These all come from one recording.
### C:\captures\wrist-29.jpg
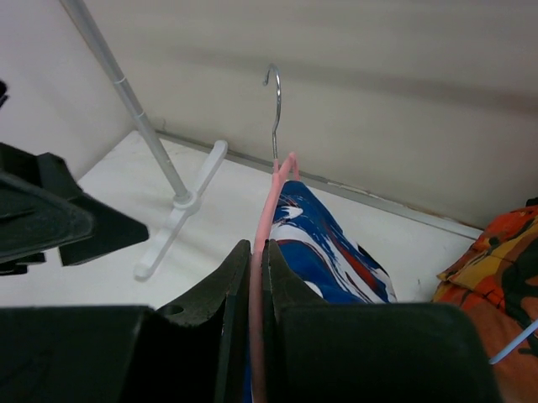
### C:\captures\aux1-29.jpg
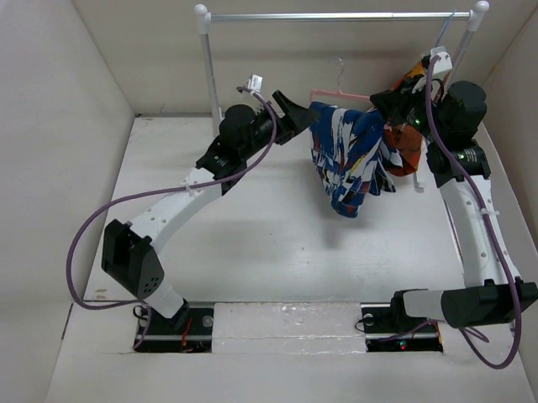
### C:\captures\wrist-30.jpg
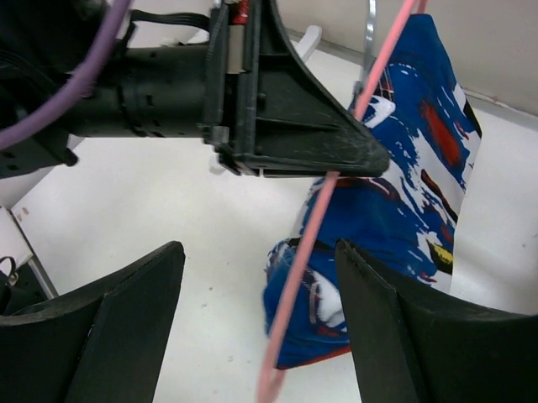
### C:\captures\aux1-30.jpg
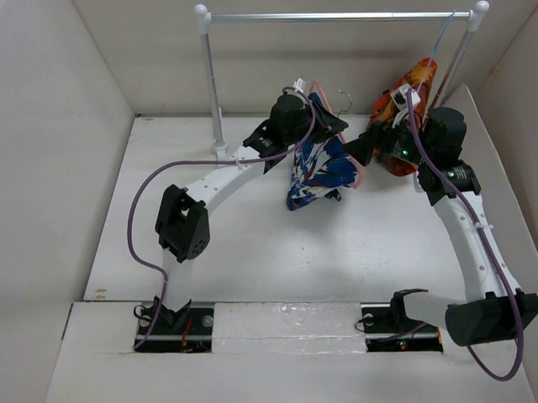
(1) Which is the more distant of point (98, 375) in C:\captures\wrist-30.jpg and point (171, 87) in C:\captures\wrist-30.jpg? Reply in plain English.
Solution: I think point (171, 87) in C:\captures\wrist-30.jpg.
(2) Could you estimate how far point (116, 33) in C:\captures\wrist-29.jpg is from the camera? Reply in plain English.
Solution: I'd say 71.3 cm.
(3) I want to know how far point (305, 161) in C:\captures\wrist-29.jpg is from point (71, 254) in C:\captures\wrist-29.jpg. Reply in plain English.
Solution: About 52.4 cm.
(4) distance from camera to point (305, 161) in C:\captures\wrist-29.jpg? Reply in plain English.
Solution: 71.6 cm, roughly.
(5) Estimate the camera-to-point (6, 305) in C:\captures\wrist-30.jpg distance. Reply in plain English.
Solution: 55.1 cm or so.
